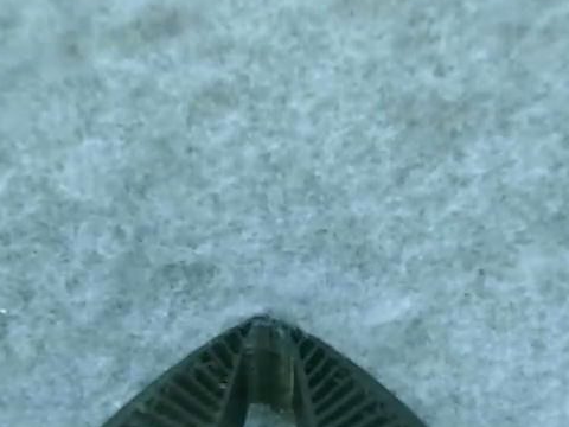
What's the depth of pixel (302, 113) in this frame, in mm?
about 111 mm
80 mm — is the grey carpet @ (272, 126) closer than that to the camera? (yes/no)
no
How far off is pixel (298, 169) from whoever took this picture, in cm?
about 11.2 cm
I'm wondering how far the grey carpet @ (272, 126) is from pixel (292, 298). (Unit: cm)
about 3.7 cm
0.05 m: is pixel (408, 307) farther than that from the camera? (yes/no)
yes
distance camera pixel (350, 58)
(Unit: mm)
about 109 mm
